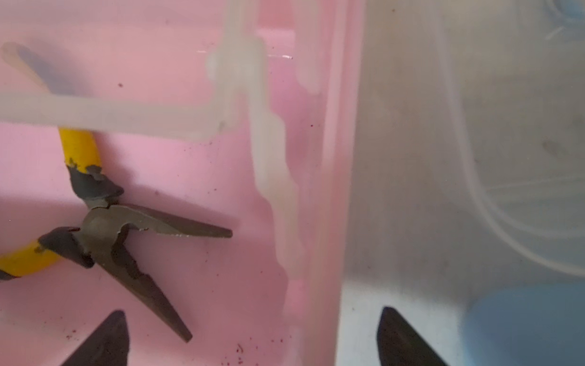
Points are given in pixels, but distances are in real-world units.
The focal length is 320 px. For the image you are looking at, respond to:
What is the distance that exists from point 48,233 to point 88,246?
0.023 metres

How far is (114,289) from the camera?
148 mm

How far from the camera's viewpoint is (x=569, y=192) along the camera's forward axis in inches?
5.68

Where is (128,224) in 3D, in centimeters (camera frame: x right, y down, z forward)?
(-7.8, 1.8, 14.2)

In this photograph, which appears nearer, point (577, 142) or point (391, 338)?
point (391, 338)

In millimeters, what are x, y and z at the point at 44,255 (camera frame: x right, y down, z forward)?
(-122, 34, 143)

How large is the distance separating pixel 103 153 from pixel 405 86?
0.480 feet

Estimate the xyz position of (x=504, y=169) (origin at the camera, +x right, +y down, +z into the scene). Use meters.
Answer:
(0.084, -0.006, 0.145)

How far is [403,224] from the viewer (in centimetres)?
14.6

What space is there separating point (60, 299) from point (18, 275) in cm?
2.3

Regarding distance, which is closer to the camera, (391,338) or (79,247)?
(391,338)

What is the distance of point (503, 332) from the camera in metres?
0.142

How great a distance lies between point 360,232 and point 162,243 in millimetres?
90

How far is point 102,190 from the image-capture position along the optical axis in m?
0.139

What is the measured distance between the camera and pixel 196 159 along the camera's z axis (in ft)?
0.485

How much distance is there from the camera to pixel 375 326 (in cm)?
14.5

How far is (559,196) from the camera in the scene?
144mm

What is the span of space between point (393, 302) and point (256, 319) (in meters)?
0.058

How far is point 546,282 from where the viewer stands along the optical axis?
0.143 metres

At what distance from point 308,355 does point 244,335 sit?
0.223ft

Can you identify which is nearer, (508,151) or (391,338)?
(391,338)
